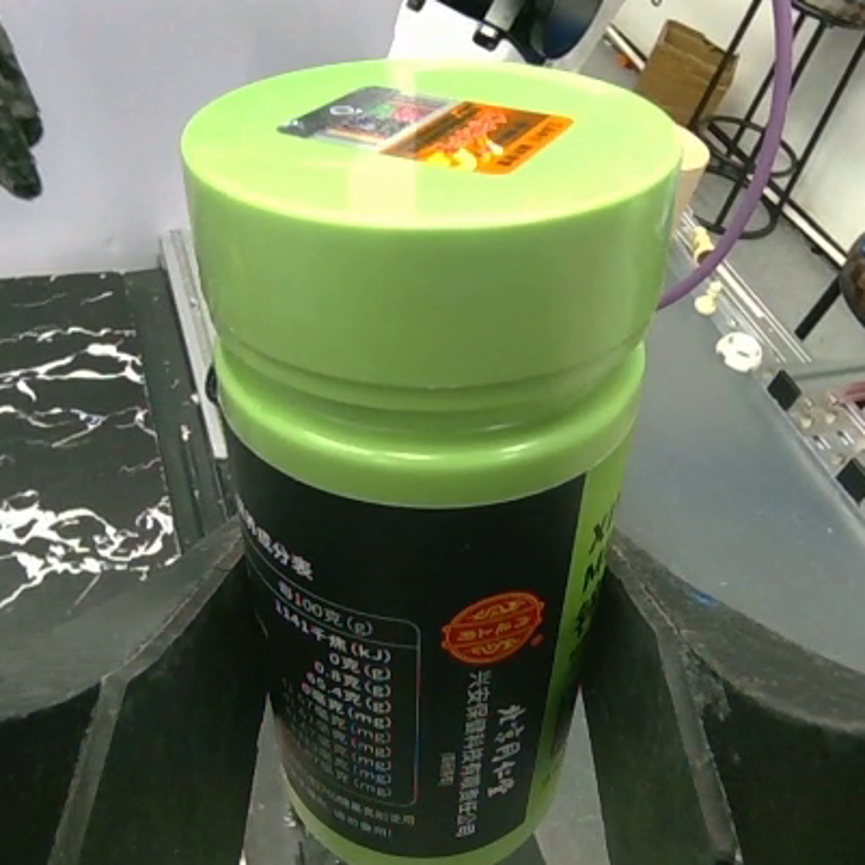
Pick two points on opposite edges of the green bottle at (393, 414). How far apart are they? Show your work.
Actual size ≈ 11.0 cm
Opposite edges: (330, 848), (445, 63)
Size in the image = √((445 - 330)² + (848 - 63)²) = 793 px
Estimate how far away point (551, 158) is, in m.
0.075
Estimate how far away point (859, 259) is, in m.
1.195
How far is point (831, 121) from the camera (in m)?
2.457
